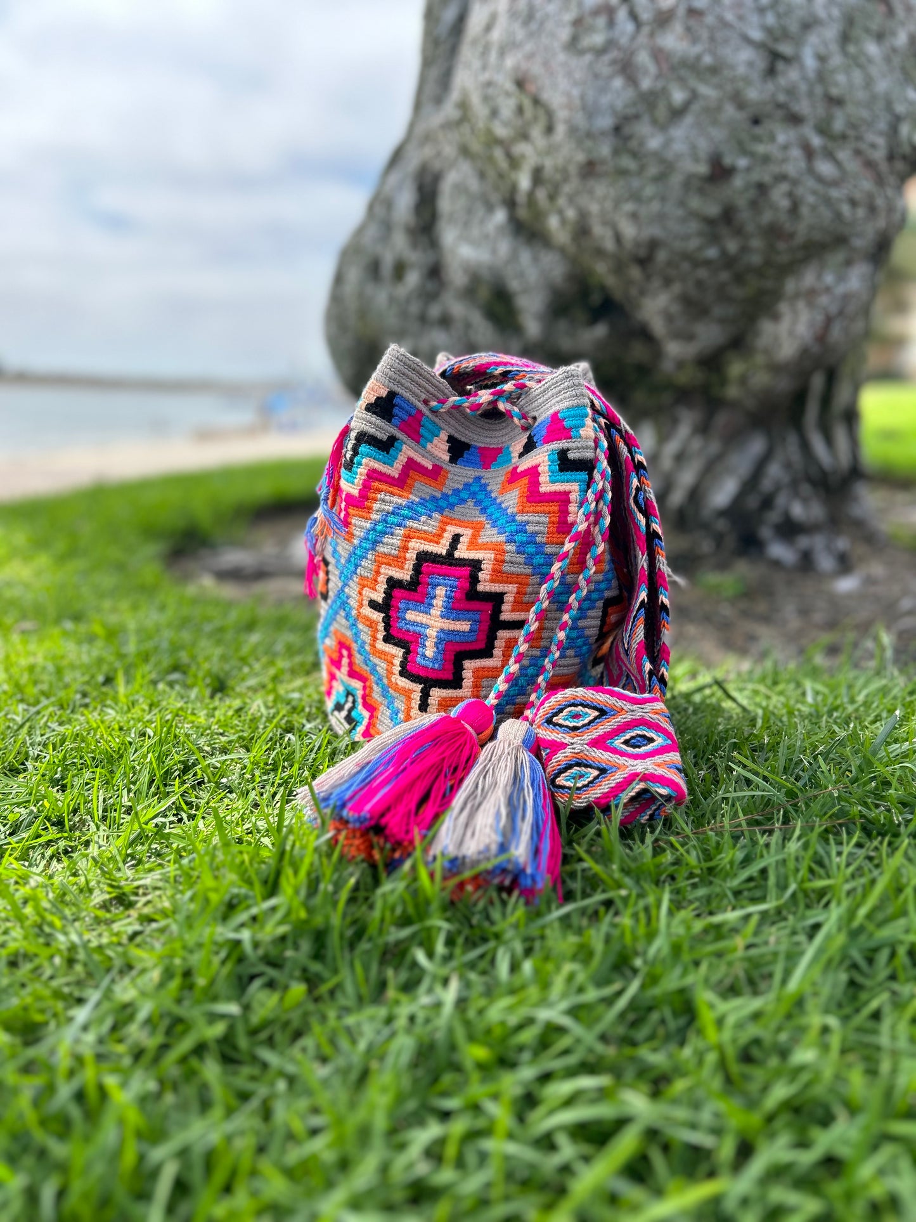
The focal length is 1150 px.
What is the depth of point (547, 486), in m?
0.80
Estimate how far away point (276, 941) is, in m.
0.64
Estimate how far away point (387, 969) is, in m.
0.63
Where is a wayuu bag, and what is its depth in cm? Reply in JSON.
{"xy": [490, 619], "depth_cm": 81.8}
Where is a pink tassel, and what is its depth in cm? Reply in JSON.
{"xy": [409, 780], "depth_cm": 71.5}
